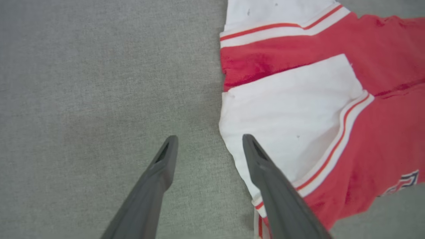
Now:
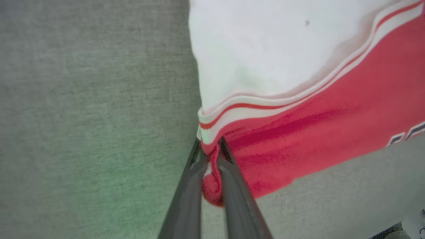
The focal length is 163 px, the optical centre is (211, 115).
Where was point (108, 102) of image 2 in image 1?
[183, 197]
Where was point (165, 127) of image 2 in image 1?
[212, 207]
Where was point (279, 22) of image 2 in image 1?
[264, 141]
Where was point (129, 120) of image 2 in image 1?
[194, 205]
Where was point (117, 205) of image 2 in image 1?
out of view
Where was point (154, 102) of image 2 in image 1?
[205, 194]
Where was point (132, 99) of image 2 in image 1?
[194, 194]
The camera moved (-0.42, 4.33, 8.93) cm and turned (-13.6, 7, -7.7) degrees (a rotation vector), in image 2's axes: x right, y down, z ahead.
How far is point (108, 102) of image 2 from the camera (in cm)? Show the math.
In image 1: (183, 197)
Lens distortion: small
Without the rotation = (183, 197) rotated by (13.6, -7, 7.7) degrees = (157, 149)
Disparity in x = 157 − 108 = 49 px
Pixels from centre = 157 − 211 = -54 px
Depth = (focal length × move right − pixels from centre × move ahead) / disparity = (163 × (-0.42) − (-54) × 8.93) / 49 = (-68.46 − (-482.22)) / 49 = 413.76 / 49 = 8.4 cm
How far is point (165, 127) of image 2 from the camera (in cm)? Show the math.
In image 1: (212, 207)
Lens distortion: small
Without the rotation = (212, 207) rotated by (13.6, -7, 7.7) degrees = (184, 160)
Disparity in y = 160 − 127 = 33 px
Pixels from centre = 160 − 115 = 45 px
Depth = (focal length × move down − pixels from centre × move ahead) / disparity = (163 × 4.33 − 45 × 8.93) / 33 = (705.79 − 401.85) / 33 = 303.94 / 33 = 9.2 cm
